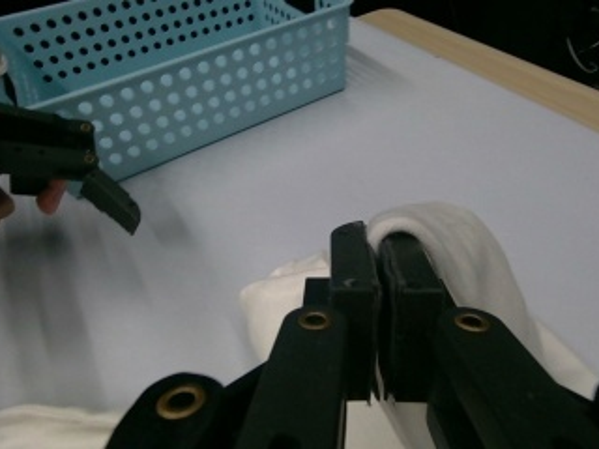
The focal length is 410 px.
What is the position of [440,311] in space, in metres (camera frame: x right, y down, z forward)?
(0.026, 0.016, 0.073)

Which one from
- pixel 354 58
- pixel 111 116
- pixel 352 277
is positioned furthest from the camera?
pixel 354 58

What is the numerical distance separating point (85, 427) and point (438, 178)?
27.1cm

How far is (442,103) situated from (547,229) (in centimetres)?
16.4

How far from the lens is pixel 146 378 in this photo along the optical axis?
22.9 centimetres

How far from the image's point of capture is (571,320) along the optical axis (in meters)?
0.213

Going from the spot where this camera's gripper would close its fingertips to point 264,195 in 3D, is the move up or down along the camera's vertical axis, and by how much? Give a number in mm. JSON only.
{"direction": "up", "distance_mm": 29}

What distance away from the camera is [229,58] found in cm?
32.3

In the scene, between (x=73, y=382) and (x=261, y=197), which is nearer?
(x=73, y=382)

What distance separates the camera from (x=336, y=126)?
14.43 inches

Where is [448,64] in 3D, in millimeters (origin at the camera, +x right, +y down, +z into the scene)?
(157, -169, 417)

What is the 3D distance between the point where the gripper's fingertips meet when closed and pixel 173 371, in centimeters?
16.4

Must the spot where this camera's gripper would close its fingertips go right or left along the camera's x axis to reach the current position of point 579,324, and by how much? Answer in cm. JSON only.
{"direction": "right", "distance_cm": 13.7}

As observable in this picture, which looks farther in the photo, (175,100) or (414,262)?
(175,100)

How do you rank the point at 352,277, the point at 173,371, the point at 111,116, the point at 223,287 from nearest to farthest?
the point at 352,277
the point at 173,371
the point at 223,287
the point at 111,116

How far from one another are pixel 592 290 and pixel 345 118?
24.0cm

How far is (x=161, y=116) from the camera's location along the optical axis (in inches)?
12.89

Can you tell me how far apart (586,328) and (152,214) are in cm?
29.7

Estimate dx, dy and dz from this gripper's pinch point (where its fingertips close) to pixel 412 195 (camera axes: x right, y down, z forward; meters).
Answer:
(0.067, -0.028, 0.184)

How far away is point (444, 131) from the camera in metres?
0.342

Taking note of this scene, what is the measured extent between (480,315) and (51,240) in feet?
1.075

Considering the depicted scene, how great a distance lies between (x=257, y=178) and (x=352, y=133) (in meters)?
0.094

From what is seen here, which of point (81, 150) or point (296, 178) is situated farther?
point (296, 178)

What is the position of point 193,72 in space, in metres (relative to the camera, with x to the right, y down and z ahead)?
(-0.080, -0.116, 0.316)

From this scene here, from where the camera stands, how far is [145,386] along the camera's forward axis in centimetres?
22.6

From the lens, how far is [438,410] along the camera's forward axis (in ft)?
0.232

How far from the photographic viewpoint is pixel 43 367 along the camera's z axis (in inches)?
9.59
